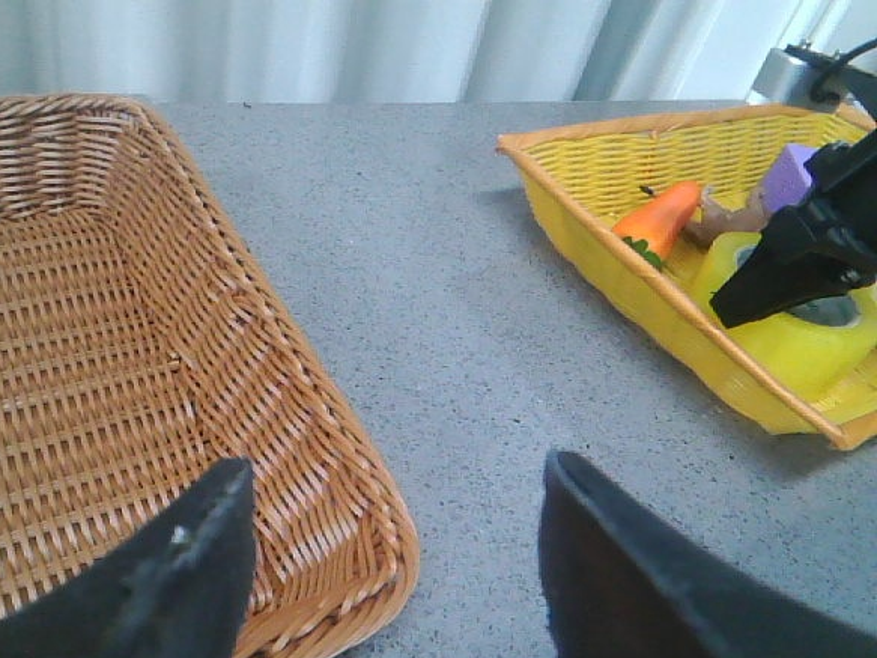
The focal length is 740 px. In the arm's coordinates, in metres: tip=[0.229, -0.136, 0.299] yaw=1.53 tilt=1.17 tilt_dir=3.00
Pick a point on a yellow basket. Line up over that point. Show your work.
Yellow basket: at (620, 286)
Where the gripper would land: below the image
Offset right in the image ≈ 0.179 m
Offset up in the image ≈ 0.279 m
Image right, in the arm's axes = (cos(yaw), sin(yaw)) = (cos(1.53), sin(1.53)) = (0.041, 0.999)
Image up, in the arm's axes = (-sin(yaw), cos(yaw)) = (-0.999, 0.041)
Move = offset right × image right + offset up × image up = 0.179 × (0.041, 0.999) + 0.279 × (-0.999, 0.041) = (-0.271, 0.190) m
Goal = tip + move = (0.229, -0.136) + (-0.271, 0.190) = (-0.042, 0.054) m
Length of the move = √((-0.271)² + 0.190²) = 0.331 m
Lined up already (within 0.02 m)? 0.331 ≥ 0.02, so no
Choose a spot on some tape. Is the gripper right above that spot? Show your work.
Tape: at (804, 344)
Where the gripper would land: below the image
Offset right in the image ≈ 0.267 m
Offset up in the image ≈ 0.231 m
Image right, in the arm's axes = (cos(yaw), sin(yaw)) = (cos(1.53), sin(1.53)) = (0.041, 0.999)
Image up, in the arm's axes = (-sin(yaw), cos(yaw)) = (-0.999, 0.041)
Move = offset right × image right + offset up × image up = 0.267 × (0.041, 0.999) + 0.231 × (-0.999, 0.041) = (-0.220, 0.276) m
Goal = tip + move = (0.229, -0.136) + (-0.220, 0.276) = (0.009, 0.140) m
Length of the move = √((-0.220)² + 0.276²) = 0.353 m
Lined up (within 0.02 m)? 0.353 ≥ 0.02, so no
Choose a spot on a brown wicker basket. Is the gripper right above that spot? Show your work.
Brown wicker basket: at (65, 362)
Where the gripper would land: below the image
Offset right in the image ≈ -0.108 m
Offset up in the image ≈ 0.172 m
Image right, in the arm's axes = (cos(yaw), sin(yaw)) = (cos(1.53), sin(1.53)) = (0.041, 0.999)
Image up, in the arm's axes = (-sin(yaw), cos(yaw)) = (-0.999, 0.041)
Move = offset right × image right + offset up × image up = -0.108 × (0.041, 0.999) + 0.172 × (-0.999, 0.041) = (-0.176, -0.101) m
Goal = tip + move = (0.229, -0.136) + (-0.176, -0.101) = (0.053, -0.237) m
Length of the move = √((-0.176)² + (-0.101)²) = 0.203 m
Lined up (within 0.02 m)? 0.203 ≥ 0.02, so no
